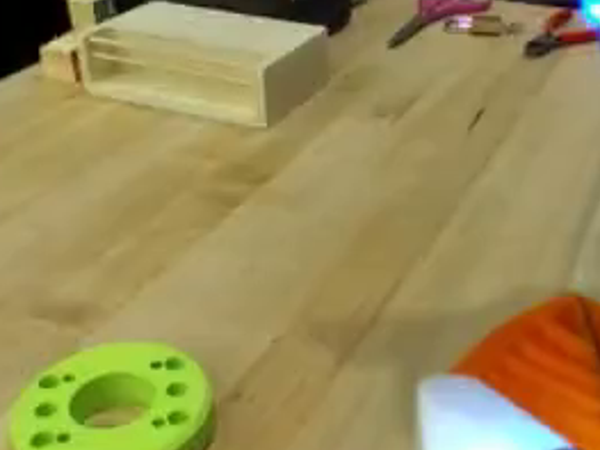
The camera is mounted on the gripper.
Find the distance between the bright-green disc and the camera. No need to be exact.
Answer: Looks like 39 cm.
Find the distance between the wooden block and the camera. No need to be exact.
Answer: Looks like 68 cm.
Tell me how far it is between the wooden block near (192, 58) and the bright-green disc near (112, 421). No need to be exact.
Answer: The distance is about 38 cm.
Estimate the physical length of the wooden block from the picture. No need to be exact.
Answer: around 22 cm
